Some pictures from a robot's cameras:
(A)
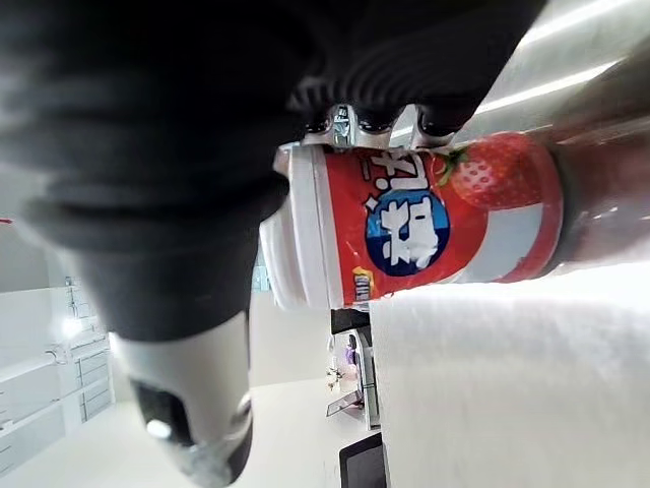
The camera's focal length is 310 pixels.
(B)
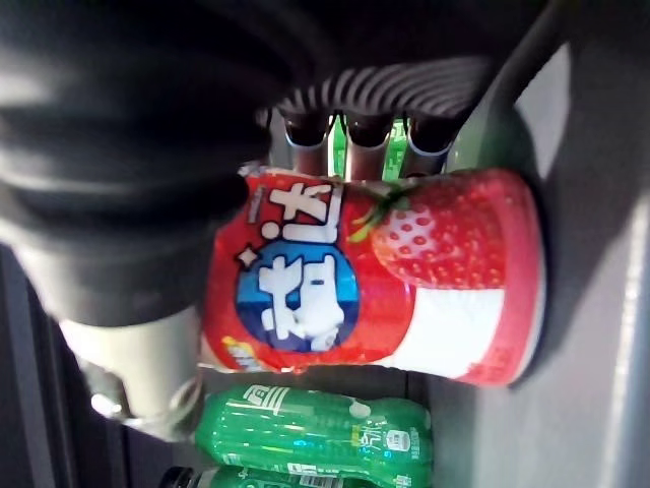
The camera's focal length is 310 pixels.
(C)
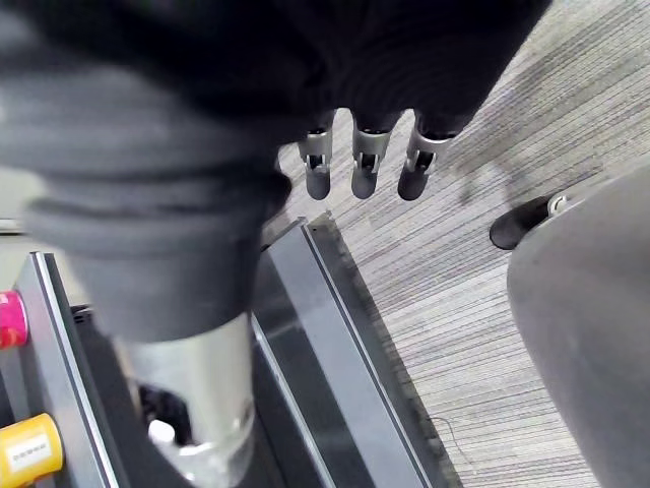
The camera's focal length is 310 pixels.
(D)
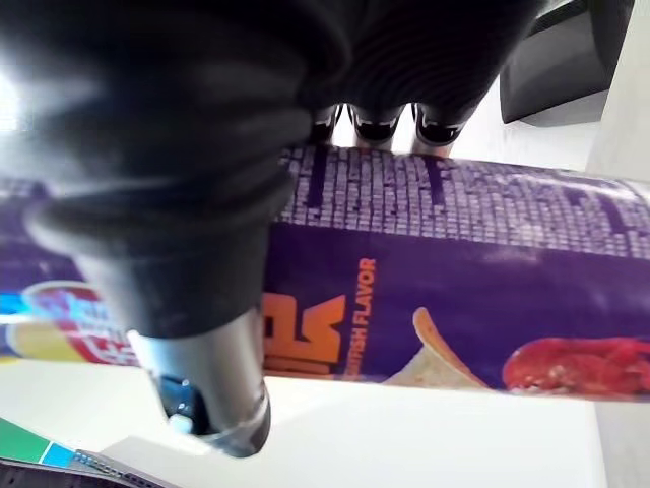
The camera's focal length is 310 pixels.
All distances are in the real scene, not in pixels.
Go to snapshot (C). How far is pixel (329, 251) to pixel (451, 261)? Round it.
0.24 m.

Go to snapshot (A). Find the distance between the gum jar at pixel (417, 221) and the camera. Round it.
0.10 m.

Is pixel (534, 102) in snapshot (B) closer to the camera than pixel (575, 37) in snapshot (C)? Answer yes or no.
Yes.

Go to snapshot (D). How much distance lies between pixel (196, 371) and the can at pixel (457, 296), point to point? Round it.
0.06 m.

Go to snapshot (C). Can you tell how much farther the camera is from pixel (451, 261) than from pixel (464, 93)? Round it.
0.50 m.

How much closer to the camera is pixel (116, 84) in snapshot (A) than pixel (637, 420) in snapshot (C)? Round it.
0.08 m.

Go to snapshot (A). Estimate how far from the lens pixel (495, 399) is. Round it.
0.17 m.

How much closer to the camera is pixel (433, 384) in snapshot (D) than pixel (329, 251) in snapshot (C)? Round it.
0.55 m.

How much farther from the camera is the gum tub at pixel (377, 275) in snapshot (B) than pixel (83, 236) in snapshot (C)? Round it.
0.03 m.

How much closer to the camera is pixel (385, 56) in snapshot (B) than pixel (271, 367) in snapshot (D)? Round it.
0.03 m.

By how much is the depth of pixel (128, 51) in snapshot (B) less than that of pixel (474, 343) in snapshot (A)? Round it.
0.16 m.

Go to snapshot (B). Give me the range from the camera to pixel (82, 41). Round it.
0.03 m.

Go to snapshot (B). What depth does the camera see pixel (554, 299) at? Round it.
0.07 m.

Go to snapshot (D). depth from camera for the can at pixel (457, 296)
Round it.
0.08 m.

